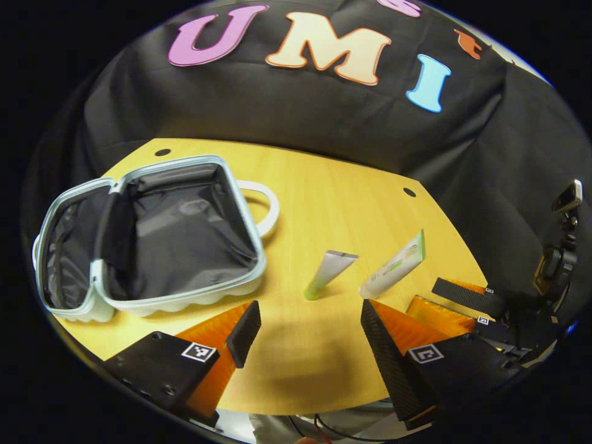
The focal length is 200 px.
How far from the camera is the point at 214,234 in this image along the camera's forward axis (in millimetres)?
304

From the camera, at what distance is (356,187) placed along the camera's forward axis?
1.785 feet

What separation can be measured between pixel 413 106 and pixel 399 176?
0.341m

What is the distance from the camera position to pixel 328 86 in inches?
17.37

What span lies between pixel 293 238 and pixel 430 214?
480mm

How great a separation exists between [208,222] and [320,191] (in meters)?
0.288

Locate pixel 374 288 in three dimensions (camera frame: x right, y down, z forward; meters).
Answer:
(0.112, 0.110, 0.254)

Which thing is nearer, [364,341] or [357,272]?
[364,341]

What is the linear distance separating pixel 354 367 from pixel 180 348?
0.236m

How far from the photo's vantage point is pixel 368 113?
511mm

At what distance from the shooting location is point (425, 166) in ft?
2.234

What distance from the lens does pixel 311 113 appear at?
519 millimetres

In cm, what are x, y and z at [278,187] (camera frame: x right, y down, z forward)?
(-4.3, -9.5, 46.6)

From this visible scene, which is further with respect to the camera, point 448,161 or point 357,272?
point 448,161

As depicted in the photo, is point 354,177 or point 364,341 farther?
point 354,177

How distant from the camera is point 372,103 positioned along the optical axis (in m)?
0.481

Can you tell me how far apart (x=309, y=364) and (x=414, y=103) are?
2.664ft

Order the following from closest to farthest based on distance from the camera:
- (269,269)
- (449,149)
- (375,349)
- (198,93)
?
(375,349), (269,269), (198,93), (449,149)

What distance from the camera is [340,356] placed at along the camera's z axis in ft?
0.650

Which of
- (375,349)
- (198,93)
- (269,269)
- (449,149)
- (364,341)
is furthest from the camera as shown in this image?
(449,149)

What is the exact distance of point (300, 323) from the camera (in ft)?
0.774

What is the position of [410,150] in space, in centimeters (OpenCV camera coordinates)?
(43.2, -31.6, 62.1)

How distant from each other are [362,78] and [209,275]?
672mm
